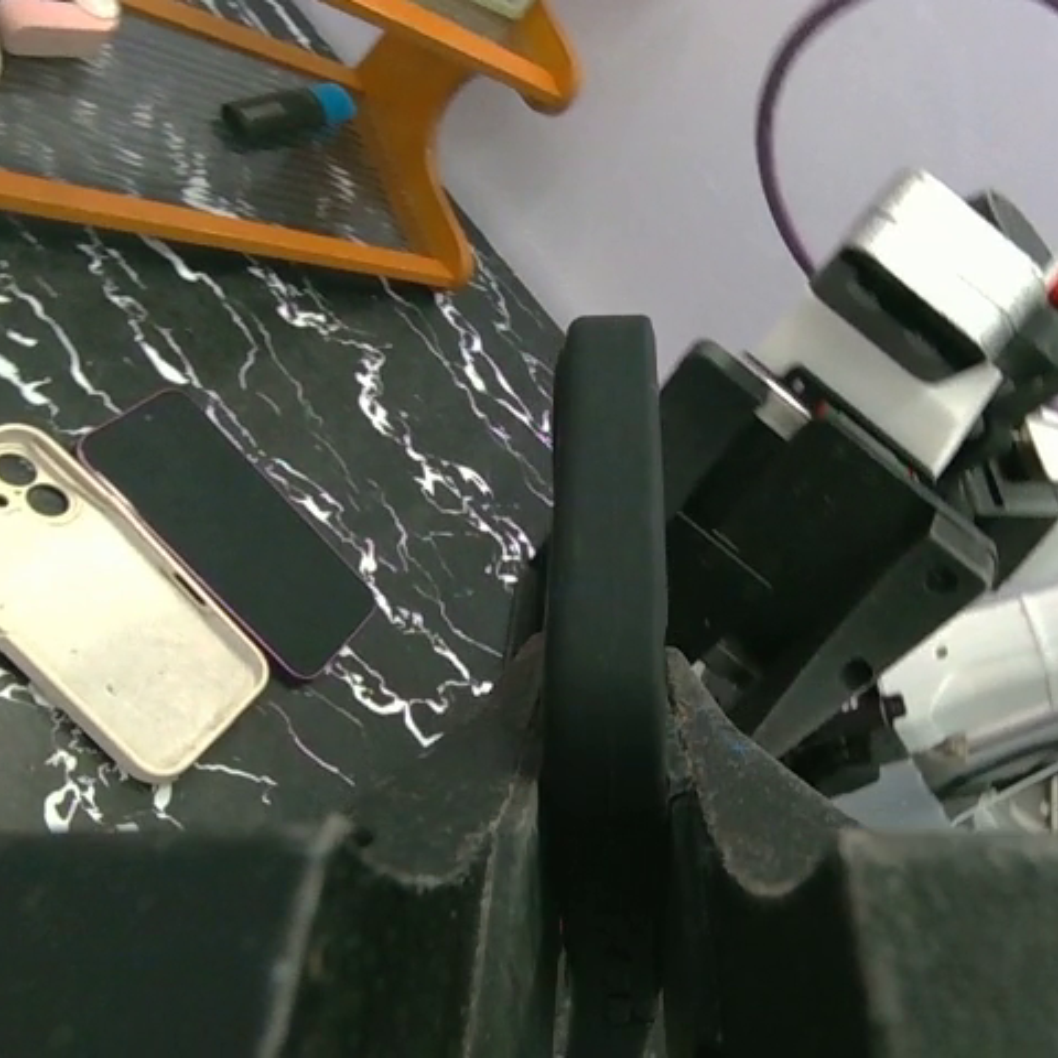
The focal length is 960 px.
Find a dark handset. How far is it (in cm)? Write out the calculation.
Pixel: (230, 530)
Edges: (128, 410), (341, 647)
Span in the image = √((341 - 128)² + (647 - 410)²) = 319 px
Physical span ≈ 14.7 cm
Distance from the camera = focal length · physical span / span in the image = 960 · 14.7 / 319 = 44.2 cm
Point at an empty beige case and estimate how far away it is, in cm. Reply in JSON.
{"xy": [69, 596], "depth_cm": 37.9}
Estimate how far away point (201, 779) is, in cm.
38.8
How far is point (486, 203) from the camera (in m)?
0.784
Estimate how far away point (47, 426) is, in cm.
41.1
